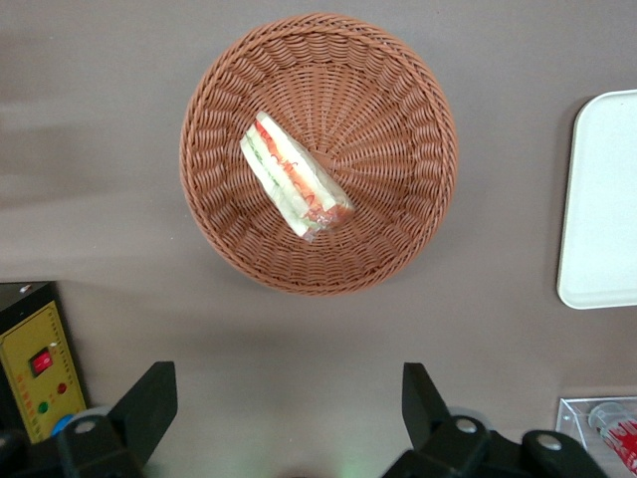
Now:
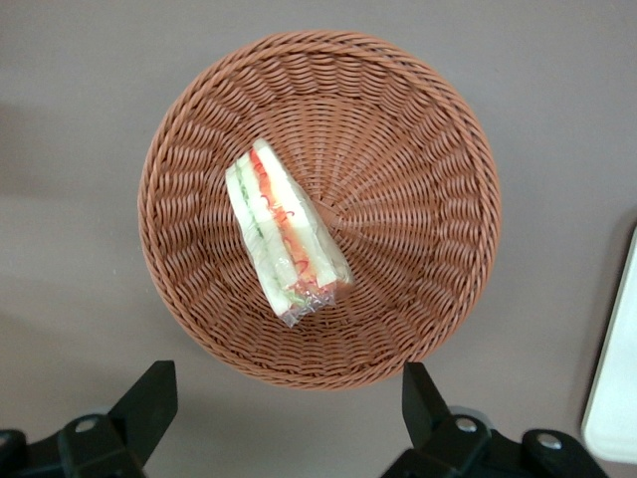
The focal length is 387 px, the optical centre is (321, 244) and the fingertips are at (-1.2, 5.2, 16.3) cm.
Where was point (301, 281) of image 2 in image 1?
[311, 209]
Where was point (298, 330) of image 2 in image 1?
[319, 254]
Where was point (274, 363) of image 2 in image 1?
[306, 281]
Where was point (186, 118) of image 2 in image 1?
[202, 107]
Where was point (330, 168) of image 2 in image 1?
[319, 123]
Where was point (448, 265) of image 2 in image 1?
[425, 180]
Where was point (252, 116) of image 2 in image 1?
[250, 94]
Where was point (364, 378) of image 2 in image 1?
[376, 278]
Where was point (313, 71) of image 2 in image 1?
[289, 49]
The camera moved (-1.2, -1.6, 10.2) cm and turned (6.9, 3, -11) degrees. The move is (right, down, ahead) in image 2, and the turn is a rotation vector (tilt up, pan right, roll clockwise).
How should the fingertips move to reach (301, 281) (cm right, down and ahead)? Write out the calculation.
In image 1: (311, 209)
Lens distortion: small
With the camera's turn undone = (311, 209) rotated by (-6.9, -3, 11) degrees = (293, 252)
Shift in y = 252 − 281 = -29 px
Pixels from centre = 252 − 244 = 8 px
Depth = (focal length × move down − pixels from centre × move ahead) ÷ shift = (387 × (-1.6) − 8 × 10.2) ÷ (-29) = (-619.2 − 81.6) ÷ (-29) = -700.8 ÷ (-29) = 24.2 cm
Right of the camera = (x − centre x) × depth ÷ focal length = (301 − 321) × 24.2 ÷ 387 = -1.3 cm
Down from the camera = (y − centre y) × depth ÷ focal length = (281 − 244) × 24.2 ÷ 387 = 2.3 cm
From the fingertips = (right, down, depth) − fingertips = (-1.3, 2.3, 24.2) − (-1.2, 5.2, 16.3) = (-0.1, -2.9, 7.9) cm
Between the fingers? no
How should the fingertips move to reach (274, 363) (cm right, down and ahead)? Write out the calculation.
In image 1: (306, 281)
Lens distortion: small
With the camera's turn undone = (306, 281) rotated by (-6.9, -3, 11) degrees = (274, 323)
Shift in y = 323 − 363 = -40 px
Pixels from centre = 323 − 244 = 79 px
Depth = (focal length × move down − pixels from centre × move ahead) ÷ shift = (387 × (-1.6) − 79 × 10.2) ÷ (-40) = (-619.2 − 805.8) ÷ (-40) = -1425 ÷ (-40) = 35.6 cm
Right of the camera = (x − centre x) × depth ÷ focal length = (274 − 321) × 35.6 ÷ 387 = -4.3 cm
Down from the camera = (y − centre y) × depth ÷ focal length = (363 − 244) × 35.6 ÷ 387 = 10.9 cm
From the fingertips = (right, down, depth) − fingertips = (-4.3, 10.9, 35.6) − (-1.2, 5.2, 16.3) = (-3.1, 5.7, 19.3) cm
Between the fingers? no
